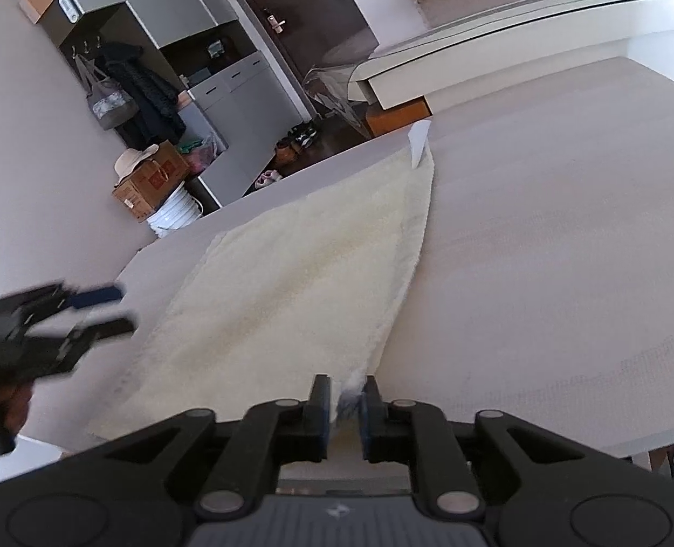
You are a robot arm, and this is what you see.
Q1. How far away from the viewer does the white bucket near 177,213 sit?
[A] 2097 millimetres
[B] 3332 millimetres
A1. [A]

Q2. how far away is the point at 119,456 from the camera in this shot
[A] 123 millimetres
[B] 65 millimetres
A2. [B]

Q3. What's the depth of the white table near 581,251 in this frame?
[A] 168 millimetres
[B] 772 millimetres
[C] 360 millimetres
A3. [A]

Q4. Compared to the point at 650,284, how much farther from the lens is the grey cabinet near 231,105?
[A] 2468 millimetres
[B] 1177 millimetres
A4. [A]

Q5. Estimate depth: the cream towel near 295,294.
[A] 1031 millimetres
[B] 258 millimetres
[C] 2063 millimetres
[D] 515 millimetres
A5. [B]

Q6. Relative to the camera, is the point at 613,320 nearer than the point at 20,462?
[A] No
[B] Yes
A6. [B]

